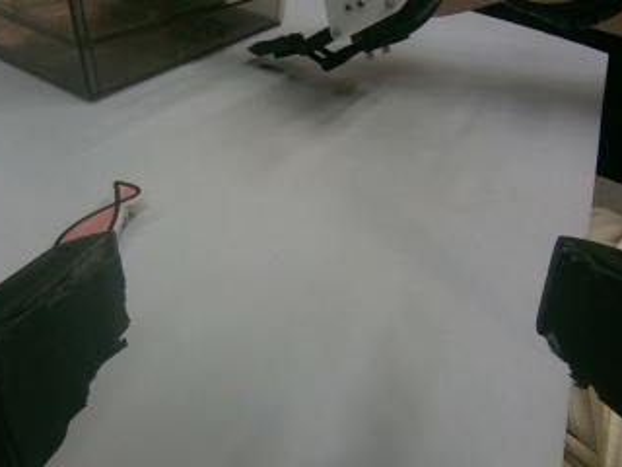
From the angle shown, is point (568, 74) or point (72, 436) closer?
point (72, 436)

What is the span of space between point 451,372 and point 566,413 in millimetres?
44

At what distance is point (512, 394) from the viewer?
164 millimetres

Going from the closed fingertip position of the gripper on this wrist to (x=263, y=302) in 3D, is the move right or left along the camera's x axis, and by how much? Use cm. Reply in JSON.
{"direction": "left", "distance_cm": 2.4}

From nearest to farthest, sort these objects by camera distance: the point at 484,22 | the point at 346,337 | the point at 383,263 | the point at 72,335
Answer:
the point at 72,335
the point at 346,337
the point at 383,263
the point at 484,22

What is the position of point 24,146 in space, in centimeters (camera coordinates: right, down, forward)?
(-15.8, -4.8, 22.4)

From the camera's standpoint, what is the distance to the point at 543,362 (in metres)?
0.177

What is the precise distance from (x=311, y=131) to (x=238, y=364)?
0.175 meters

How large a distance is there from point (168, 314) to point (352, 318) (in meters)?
0.075

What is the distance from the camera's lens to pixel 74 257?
7.1 cm

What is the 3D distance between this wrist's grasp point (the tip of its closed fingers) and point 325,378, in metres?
0.062

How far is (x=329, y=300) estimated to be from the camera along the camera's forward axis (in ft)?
0.598

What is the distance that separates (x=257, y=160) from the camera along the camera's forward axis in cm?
24.8

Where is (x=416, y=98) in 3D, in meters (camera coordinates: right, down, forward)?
(0.085, -0.109, 0.344)

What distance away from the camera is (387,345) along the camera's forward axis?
170mm

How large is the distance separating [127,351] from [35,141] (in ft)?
0.497

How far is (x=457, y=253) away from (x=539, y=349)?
5.7 centimetres

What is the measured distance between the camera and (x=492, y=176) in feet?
0.909

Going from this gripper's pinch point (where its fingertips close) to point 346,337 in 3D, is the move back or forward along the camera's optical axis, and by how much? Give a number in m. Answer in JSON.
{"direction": "forward", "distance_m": 0.056}

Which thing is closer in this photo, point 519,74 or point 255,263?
point 255,263

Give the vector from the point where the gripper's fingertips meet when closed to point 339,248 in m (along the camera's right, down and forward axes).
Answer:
(0.009, 0.000, 0.092)

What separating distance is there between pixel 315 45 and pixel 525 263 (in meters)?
0.209

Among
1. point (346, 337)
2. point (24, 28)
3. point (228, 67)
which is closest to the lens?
point (346, 337)

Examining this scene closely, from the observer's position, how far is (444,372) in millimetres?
166

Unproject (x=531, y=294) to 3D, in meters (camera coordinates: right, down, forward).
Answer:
(0.104, 0.029, 0.204)

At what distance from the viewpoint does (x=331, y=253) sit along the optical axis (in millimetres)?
202

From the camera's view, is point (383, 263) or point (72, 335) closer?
point (72, 335)
